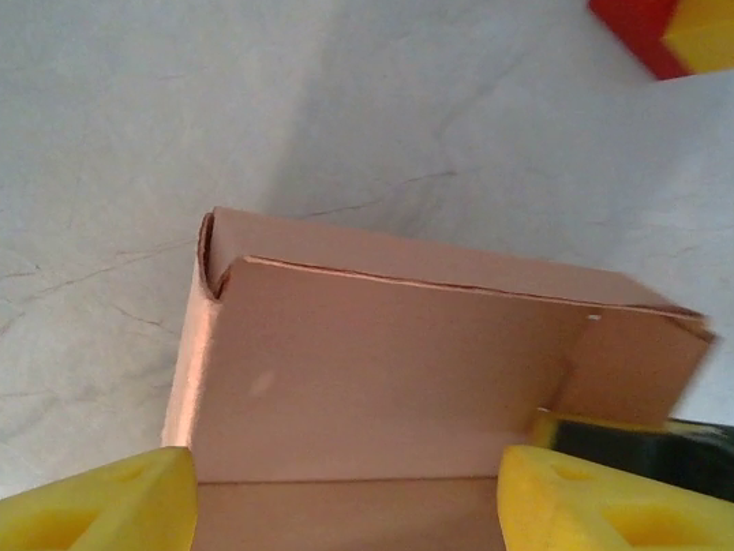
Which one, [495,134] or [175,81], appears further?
[495,134]

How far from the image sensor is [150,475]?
7.6cm

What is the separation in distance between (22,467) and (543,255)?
0.23 metres

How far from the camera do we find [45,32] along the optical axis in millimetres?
149

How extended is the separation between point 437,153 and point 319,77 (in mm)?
58

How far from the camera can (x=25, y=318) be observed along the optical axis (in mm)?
157

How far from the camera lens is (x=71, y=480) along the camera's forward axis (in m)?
0.07

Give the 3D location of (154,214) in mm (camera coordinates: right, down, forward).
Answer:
(-69, -20, 171)

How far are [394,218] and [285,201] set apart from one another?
0.05 meters

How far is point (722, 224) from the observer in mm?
330

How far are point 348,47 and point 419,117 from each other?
4.0 cm

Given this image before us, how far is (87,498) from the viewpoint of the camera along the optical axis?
0.229 ft

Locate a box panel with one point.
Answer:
[392,367]

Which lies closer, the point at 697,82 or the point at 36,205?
the point at 36,205

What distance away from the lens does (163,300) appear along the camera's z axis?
6.96 inches

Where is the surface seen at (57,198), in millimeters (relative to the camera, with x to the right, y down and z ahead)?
(-93, -23, 157)

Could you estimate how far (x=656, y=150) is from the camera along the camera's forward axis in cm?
28.9

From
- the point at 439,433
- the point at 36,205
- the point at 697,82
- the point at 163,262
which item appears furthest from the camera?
the point at 697,82
